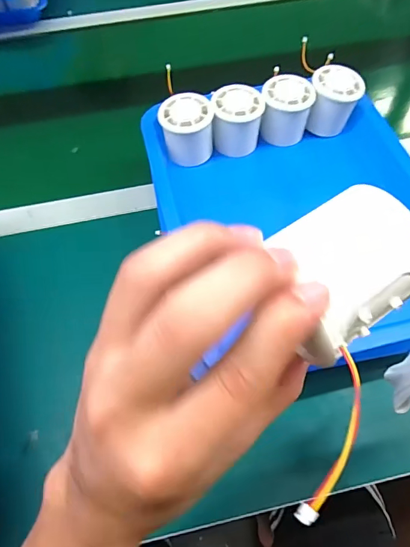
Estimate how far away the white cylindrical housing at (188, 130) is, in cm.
44.4
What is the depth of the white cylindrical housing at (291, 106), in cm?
46.5
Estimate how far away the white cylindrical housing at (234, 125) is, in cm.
45.6
